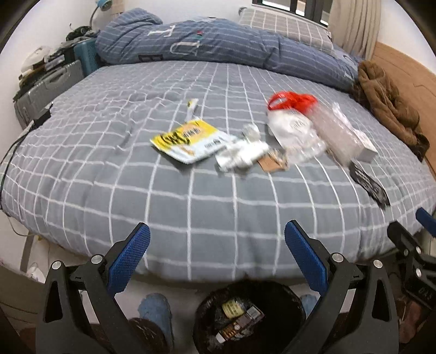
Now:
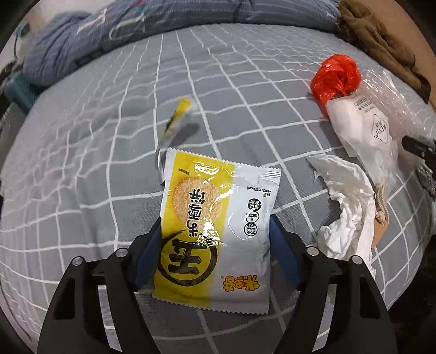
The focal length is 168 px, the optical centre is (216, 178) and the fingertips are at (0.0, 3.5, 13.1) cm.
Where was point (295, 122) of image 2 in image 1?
[247, 119]
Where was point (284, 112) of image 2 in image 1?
[245, 115]
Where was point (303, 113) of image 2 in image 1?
[255, 117]
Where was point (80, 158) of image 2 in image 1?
[135, 106]
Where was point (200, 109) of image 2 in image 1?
[203, 104]
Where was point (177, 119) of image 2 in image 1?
[190, 103]
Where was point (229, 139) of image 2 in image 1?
[209, 118]
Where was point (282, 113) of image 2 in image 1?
[243, 115]
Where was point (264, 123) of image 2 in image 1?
[229, 116]
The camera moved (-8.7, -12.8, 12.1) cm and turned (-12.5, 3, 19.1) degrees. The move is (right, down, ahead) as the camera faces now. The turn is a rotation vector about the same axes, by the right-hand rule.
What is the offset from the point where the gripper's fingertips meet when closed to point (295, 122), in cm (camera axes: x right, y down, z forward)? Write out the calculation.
Same point in image 1: (247, 119)
Lens distortion: too large to triangulate
Estimated depth ≈ 15.1 cm
Right of the camera ≈ 8.1 cm
Down from the camera ≈ -5.8 cm
From the fingertips = (right, down, depth) - fingertips = (8.1, -5.8, 15.1) - (0.0, 3.5, 13.1) = (8.1, -9.3, 2.0) cm
Is that point where the fingertips would close? no
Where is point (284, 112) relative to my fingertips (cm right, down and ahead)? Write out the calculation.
Same point in image 1: (245, 115)
Lens distortion: too large to triangulate
Estimated depth ≈ 15.7 cm
Right of the camera ≈ 7.2 cm
Down from the camera ≈ -7.0 cm
From the fingertips = (right, down, depth) - fingertips = (7.2, -7.0, 15.7) - (0.0, 3.5, 13.1) = (7.2, -10.5, 2.6) cm
Is that point where the fingertips would close? no
